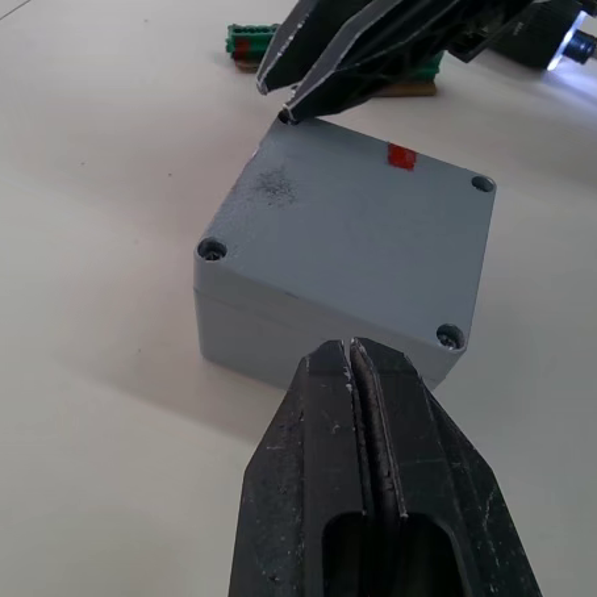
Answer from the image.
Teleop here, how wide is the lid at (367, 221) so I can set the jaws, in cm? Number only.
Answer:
7.4
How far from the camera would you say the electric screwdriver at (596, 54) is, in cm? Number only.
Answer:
28.7
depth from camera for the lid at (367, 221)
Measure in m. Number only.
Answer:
0.146
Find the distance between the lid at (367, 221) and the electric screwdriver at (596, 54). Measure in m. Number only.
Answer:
0.237
